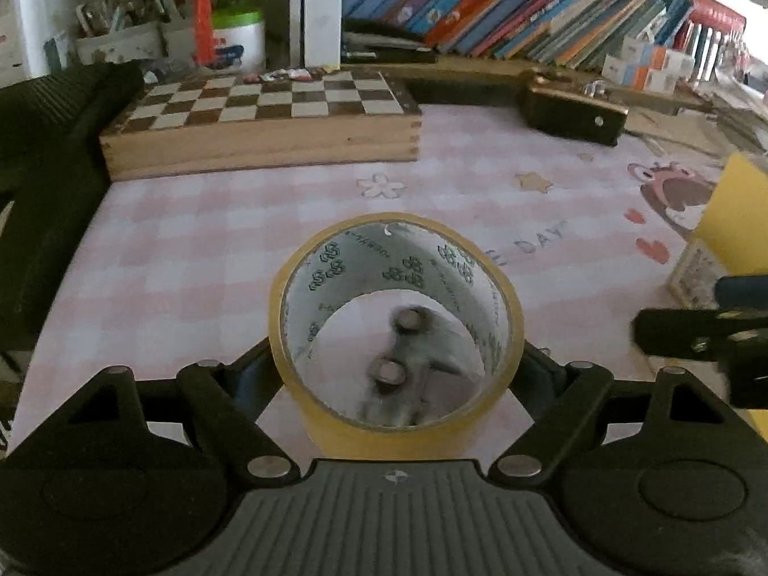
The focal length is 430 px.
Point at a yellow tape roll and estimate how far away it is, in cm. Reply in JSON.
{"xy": [363, 255], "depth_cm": 15.8}
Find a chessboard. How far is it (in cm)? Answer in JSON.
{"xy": [224, 121], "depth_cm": 32.4}
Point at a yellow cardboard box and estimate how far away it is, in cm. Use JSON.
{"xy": [756, 224], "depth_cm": 19.3}
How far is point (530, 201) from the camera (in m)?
0.349
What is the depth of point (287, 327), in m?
0.126
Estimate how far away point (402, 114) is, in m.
0.354
